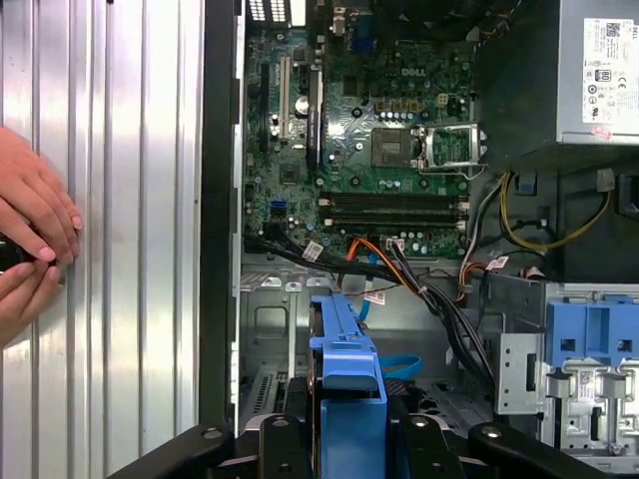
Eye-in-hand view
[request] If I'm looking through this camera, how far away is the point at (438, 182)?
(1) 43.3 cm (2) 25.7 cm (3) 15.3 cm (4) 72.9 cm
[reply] (1)
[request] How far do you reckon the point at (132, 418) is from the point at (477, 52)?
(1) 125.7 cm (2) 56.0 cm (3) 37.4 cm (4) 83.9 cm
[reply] (2)
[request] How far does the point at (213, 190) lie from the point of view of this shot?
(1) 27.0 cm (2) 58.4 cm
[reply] (1)
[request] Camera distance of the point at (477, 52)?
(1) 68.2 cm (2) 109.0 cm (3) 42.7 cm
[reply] (3)
